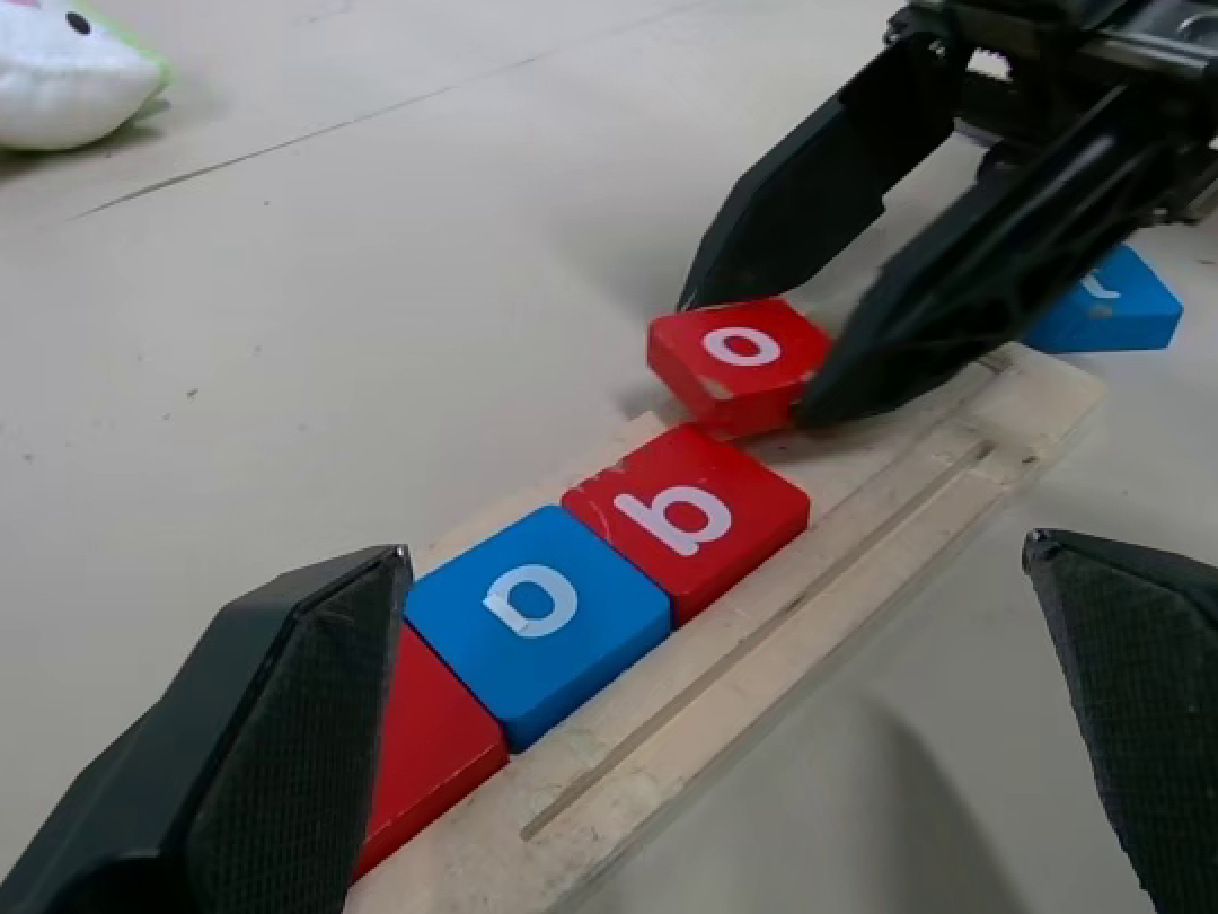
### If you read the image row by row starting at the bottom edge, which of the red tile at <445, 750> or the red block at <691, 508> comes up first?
The red tile.

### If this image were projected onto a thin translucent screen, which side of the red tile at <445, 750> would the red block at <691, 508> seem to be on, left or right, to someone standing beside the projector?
Right.

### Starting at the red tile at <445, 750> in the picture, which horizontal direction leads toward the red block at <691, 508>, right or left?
Right.

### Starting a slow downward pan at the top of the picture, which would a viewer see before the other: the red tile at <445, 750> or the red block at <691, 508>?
The red block.

